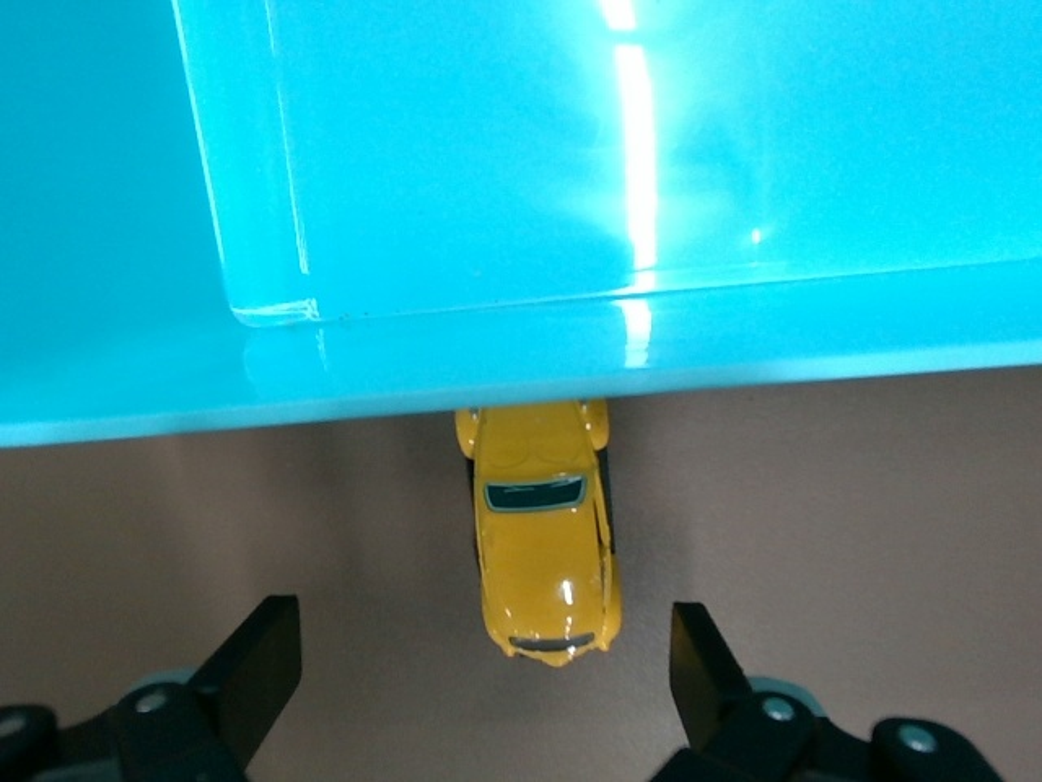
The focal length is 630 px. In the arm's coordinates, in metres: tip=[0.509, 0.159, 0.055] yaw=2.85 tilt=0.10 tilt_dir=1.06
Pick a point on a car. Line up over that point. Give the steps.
Car: at (542, 554)
Where the gripper would land: (495, 580)
Offset right in the picture ≈ 0.015 m
Offset up in the picture ≈ 0.010 m
Picture right, in the arm's axes = (cos(yaw), sin(yaw)) = (cos(2.85), sin(2.85)) = (-0.958, 0.287)
Picture up, in the arm's axes = (-sin(yaw), cos(yaw)) = (-0.287, -0.958)
Move = offset right · picture right + offset up · picture up = 0.015 · (-0.958, 0.287) + 0.010 · (-0.287, -0.958) = (-0.017, -0.005) m
New position = tip + move = (0.509, 0.159) + (-0.017, -0.005) = (0.492, 0.154) m
Length of the move = √((-0.017)² + (-0.005)²) = 0.018 m
Already lined up (within 0.02 m)? 0.018 < 0.02, so yes
